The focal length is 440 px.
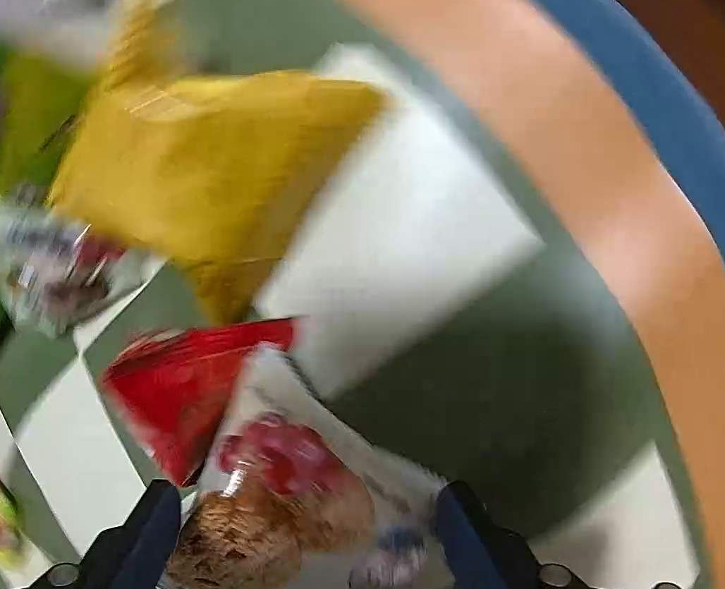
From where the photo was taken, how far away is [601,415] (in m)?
0.109

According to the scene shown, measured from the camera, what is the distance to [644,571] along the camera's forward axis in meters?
0.109

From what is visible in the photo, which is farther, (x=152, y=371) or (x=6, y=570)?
(x=6, y=570)

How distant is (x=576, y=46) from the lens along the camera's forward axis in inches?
4.08

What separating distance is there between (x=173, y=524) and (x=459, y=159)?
4.84 inches

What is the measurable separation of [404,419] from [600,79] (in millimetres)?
118

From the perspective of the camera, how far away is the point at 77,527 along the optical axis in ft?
0.509

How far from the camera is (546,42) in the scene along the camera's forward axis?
104 mm

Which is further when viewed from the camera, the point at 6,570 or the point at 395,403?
the point at 6,570

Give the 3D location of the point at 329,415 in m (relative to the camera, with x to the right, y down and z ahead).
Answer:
(-0.009, 0.034, 0.118)

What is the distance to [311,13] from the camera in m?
0.122

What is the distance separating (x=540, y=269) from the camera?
112mm

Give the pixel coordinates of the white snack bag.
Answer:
(304, 550)

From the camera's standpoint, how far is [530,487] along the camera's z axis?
112mm

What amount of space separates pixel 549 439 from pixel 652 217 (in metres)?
0.071

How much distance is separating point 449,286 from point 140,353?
0.309 ft

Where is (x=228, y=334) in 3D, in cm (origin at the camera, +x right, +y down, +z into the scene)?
(-3.9, 1.1, 12.3)
